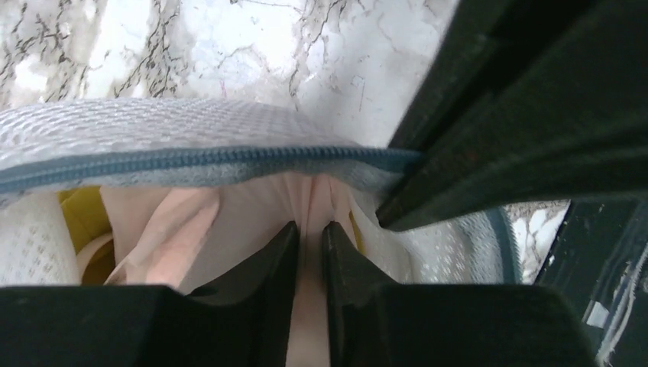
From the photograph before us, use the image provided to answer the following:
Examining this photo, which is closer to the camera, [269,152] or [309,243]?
[269,152]

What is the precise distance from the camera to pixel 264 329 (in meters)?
0.065

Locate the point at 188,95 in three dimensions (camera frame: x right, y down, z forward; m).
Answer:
(-0.077, -0.051, 0.183)

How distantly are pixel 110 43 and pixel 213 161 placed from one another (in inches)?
6.38

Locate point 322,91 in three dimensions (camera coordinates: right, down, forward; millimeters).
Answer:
(-3, -56, 193)

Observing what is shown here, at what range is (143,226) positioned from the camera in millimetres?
167

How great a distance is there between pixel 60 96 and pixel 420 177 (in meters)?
0.199

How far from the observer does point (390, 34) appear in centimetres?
19.7

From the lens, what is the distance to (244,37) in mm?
186

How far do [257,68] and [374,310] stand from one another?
179 mm

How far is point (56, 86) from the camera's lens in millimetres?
173

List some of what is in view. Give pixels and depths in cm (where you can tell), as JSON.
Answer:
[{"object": "bra", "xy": [252, 206], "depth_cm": 15.8}, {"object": "laundry bag", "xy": [153, 126]}, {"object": "grey zip", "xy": [191, 160], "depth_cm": 6.5}]

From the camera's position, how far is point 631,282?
0.227 meters

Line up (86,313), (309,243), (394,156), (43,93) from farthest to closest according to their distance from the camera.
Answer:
(43,93) → (309,243) → (394,156) → (86,313)

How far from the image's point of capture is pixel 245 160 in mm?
67

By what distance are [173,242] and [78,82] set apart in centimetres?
10.2

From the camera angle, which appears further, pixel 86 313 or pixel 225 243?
pixel 225 243

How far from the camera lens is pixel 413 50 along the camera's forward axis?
0.655ft
